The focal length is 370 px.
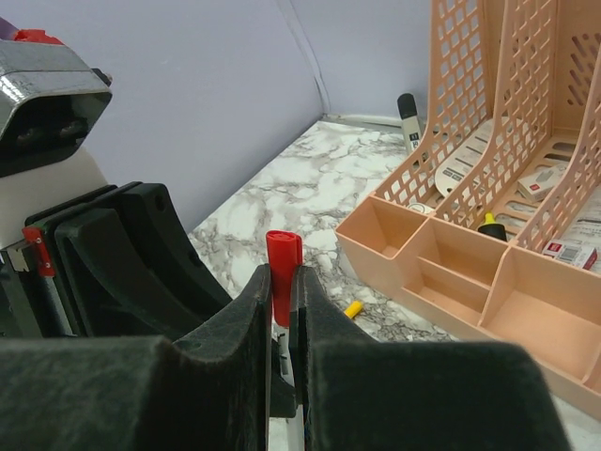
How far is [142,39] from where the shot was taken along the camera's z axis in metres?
0.573

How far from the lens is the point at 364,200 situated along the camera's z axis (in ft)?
1.374

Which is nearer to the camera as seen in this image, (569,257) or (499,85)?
(569,257)

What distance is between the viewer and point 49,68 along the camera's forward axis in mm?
121

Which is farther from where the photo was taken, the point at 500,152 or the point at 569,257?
the point at 500,152

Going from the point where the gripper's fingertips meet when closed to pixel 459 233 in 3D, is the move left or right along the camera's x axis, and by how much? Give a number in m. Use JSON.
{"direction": "right", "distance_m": 0.154}

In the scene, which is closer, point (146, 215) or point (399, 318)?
point (146, 215)

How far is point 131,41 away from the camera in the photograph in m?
0.566

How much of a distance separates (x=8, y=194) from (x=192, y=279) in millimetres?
78

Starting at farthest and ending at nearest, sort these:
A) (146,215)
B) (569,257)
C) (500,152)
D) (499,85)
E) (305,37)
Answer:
(305,37)
(500,152)
(499,85)
(569,257)
(146,215)

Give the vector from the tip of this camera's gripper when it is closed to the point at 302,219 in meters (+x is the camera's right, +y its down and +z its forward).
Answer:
(0.008, -0.031, 0.437)

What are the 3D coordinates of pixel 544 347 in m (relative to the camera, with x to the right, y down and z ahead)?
(0.198, 0.098, 0.300)

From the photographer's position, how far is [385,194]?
477 mm

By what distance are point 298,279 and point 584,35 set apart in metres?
0.454

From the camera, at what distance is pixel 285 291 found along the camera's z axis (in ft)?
0.427

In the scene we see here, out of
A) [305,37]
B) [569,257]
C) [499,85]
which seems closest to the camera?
[569,257]

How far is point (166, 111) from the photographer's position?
0.631 metres

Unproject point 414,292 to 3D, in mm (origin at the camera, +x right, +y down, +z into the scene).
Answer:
(119, 69, 392)

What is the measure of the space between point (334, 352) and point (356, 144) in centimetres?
66.8

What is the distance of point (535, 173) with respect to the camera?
0.434 metres

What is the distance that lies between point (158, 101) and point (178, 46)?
0.096 metres

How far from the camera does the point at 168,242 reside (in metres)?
0.171

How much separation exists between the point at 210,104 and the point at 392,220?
428 millimetres

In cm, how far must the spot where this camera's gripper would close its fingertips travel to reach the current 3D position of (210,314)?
5.1

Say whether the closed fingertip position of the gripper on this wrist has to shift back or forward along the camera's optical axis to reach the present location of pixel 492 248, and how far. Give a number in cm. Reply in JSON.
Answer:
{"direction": "forward", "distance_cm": 17.3}

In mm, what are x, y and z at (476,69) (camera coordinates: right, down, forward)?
(223, -203, 469)

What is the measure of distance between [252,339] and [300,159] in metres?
0.659
